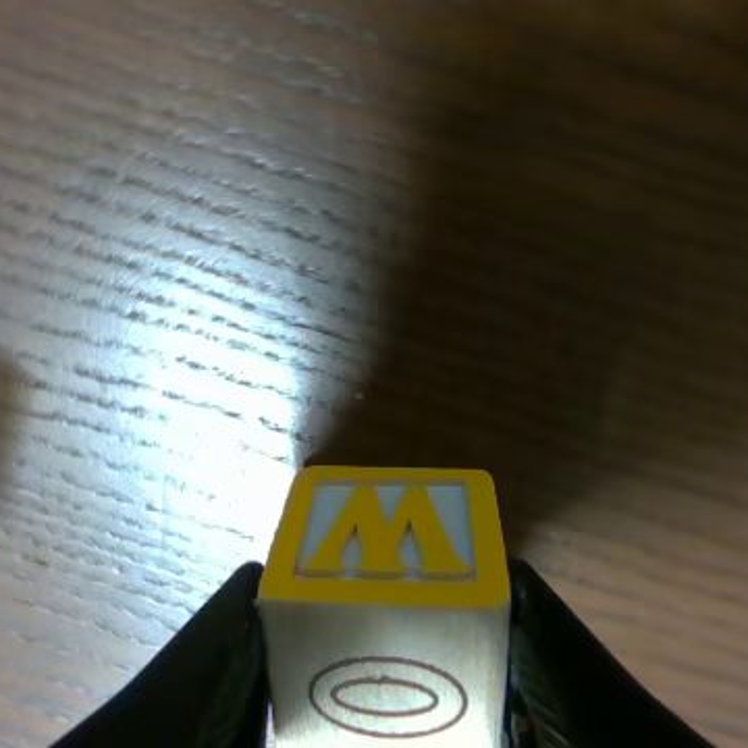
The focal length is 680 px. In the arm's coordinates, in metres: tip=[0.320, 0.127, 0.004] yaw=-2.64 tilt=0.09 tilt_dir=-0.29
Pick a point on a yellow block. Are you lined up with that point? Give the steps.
Yellow block: at (389, 532)
Going straight down, the gripper lands at: (370, 618)
Offset right in the image ≈ 0.002 m
Offset up in the image ≈ 0.017 m
Image right, in the arm's axes = (cos(yaw), sin(yaw)) = (cos(-2.64), sin(-2.64)) = (-0.877, -0.481)
Image up, in the arm's axes = (-sin(yaw), cos(yaw)) = (0.481, -0.877)
Move = offset right × image right + offset up × image up = 0.002 × (-0.877, -0.481) + 0.017 × (0.481, -0.877) = (0.006, -0.016) m
Target = tip + move = (0.320, 0.127) + (0.006, -0.016) = (0.326, 0.111) m
Length of the move = √(0.006² + (-0.016)²) = 0.017 m
Lined up (within 0.02 m)? 0.017 < 0.02, so yes
